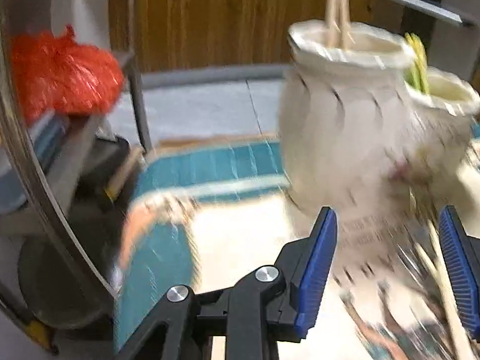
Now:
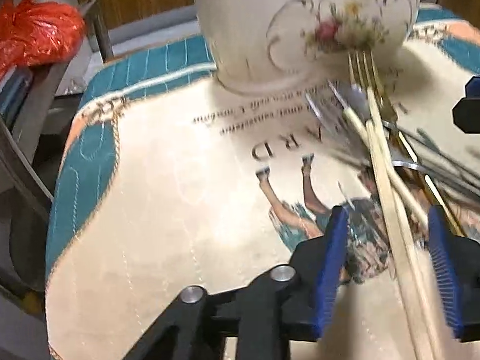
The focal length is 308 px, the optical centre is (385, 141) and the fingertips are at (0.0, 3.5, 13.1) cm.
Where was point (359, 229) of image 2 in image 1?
[430, 346]
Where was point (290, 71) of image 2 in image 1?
[362, 203]
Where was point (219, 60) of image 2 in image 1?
[292, 181]
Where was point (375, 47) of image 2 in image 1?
[433, 182]
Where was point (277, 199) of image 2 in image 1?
[362, 322]
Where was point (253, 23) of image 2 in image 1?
[342, 165]
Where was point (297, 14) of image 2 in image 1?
[378, 159]
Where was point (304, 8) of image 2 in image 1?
[384, 154]
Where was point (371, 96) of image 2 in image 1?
[432, 230]
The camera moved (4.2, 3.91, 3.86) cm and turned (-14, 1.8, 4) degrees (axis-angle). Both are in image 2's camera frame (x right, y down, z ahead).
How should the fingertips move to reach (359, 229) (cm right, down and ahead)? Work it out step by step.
In image 1: (430, 346)
Lens distortion: too large to triangulate
Estimated depth ~ 14.7 cm
Right of the camera = (x - centre x) * depth / focal length = (359 - 385) * 14.7 / 308 = -1.2 cm
Down from the camera = (y - centre y) * depth / focal length = (229 - 141) * 14.7 / 308 = 4.2 cm
From the fingertips = (right, down, depth) - fingertips = (-1.2, 4.2, 14.7) - (0.0, 3.5, 13.1) = (-1.2, 0.7, 1.6) cm
Between the fingers? maybe
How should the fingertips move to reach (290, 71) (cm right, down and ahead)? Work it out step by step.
In image 1: (362, 203)
Lens distortion: too large to triangulate
Estimated depth ~ 20.3 cm
Right of the camera ~ -6.6 cm
Down from the camera ~ -4.9 cm
From the fingertips = (right, down, depth) - fingertips = (-6.6, -4.9, 20.3) - (0.0, 3.5, 13.1) = (-6.6, -8.4, 7.2) cm
Between the fingers? no
